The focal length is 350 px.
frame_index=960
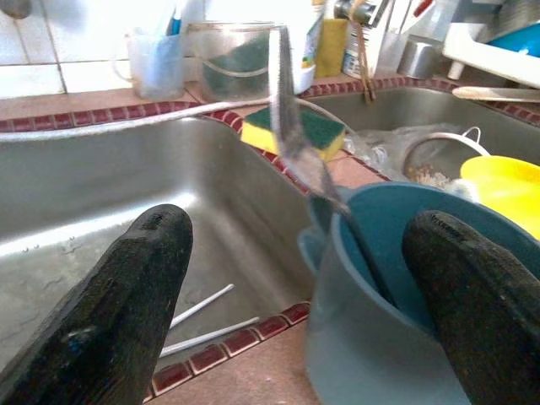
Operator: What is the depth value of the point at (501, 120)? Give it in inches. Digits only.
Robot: 23.8
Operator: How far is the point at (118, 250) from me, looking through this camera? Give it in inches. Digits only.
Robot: 2.8
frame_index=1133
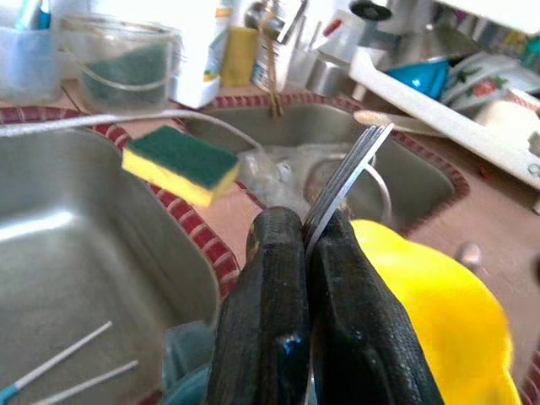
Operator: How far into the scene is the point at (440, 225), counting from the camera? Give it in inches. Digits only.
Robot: 16.8
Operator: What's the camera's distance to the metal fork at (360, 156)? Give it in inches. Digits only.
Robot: 3.3
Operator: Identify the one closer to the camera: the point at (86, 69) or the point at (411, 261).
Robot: point at (411, 261)
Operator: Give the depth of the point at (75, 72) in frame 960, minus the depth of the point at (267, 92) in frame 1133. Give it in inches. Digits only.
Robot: -7.3
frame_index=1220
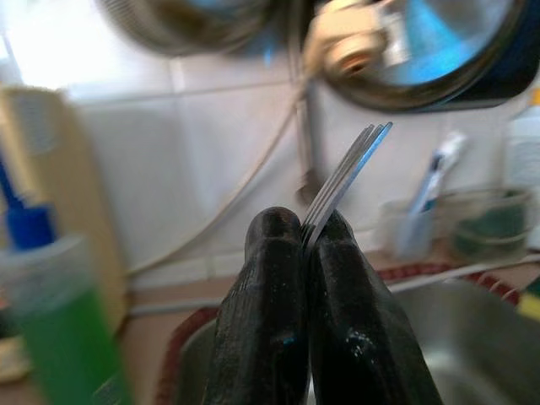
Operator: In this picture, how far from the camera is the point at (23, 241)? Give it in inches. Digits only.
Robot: 9.2
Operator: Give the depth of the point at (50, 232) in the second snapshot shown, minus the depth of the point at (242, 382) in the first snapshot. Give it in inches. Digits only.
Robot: 10.0
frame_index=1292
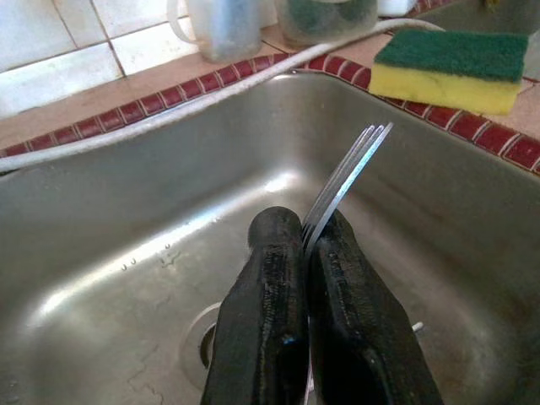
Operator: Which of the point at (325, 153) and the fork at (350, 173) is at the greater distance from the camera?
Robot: point at (325, 153)
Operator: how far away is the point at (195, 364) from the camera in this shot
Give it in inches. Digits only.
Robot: 11.8
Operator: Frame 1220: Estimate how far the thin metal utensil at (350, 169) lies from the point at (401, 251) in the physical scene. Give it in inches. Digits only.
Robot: 17.9
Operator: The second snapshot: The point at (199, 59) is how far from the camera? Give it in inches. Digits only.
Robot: 17.3
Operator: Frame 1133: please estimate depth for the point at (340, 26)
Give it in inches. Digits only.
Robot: 25.7
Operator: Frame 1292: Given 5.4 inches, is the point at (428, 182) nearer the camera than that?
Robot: No.
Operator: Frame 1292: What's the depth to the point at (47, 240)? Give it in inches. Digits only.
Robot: 12.1
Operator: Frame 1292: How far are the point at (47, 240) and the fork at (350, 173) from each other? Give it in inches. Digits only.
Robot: 12.5
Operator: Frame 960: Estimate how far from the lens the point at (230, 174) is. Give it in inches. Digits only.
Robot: 17.4
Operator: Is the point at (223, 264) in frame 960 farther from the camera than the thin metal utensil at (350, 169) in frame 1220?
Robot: Yes.
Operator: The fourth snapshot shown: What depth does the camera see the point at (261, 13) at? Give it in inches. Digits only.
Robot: 13.9
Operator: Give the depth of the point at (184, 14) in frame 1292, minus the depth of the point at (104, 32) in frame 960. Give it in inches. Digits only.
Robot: -3.6
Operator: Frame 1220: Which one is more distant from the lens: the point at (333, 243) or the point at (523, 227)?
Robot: point at (523, 227)
